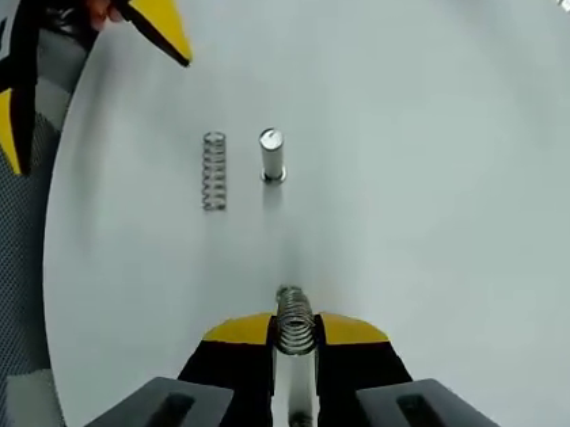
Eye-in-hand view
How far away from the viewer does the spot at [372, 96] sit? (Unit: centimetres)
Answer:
Approx. 20.8 centimeters.
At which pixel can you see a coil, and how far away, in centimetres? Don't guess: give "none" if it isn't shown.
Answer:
[296, 327], 11.8 centimeters
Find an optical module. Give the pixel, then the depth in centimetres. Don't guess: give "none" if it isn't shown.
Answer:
none
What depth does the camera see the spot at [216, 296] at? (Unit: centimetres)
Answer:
Approx. 17.6 centimeters.
